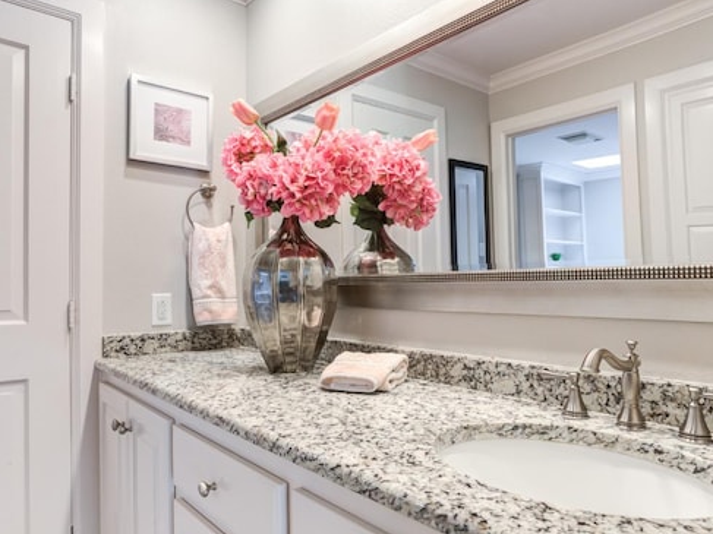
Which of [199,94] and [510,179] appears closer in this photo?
[510,179]

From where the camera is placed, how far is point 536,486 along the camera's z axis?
79cm

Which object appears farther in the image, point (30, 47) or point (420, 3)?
point (30, 47)

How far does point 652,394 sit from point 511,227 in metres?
0.43

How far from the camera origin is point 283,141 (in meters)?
1.44

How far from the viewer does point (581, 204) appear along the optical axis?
96 cm

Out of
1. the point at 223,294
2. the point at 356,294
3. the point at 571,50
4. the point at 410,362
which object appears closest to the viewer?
the point at 571,50

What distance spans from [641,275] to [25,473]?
5.71ft

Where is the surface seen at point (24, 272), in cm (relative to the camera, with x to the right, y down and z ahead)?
(-99, 2, 158)

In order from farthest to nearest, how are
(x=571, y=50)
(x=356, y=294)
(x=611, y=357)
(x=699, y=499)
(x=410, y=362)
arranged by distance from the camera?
(x=356, y=294), (x=410, y=362), (x=571, y=50), (x=611, y=357), (x=699, y=499)

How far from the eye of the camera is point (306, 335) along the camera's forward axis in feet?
4.47

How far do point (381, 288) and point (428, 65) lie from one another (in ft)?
1.96

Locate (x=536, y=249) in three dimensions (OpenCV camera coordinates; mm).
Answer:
(369, -35, 1047)

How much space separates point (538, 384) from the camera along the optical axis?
39.4 inches

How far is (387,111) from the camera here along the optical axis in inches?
56.2

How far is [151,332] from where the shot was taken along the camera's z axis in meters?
1.78

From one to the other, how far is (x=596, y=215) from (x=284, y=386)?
2.46ft

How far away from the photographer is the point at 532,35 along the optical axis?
107cm

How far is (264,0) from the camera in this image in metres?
1.98

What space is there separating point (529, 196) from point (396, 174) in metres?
0.38

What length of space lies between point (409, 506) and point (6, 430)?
58.5 inches

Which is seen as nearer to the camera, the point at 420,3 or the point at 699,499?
the point at 699,499

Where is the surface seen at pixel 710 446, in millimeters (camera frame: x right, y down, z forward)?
(502, 255, 706)
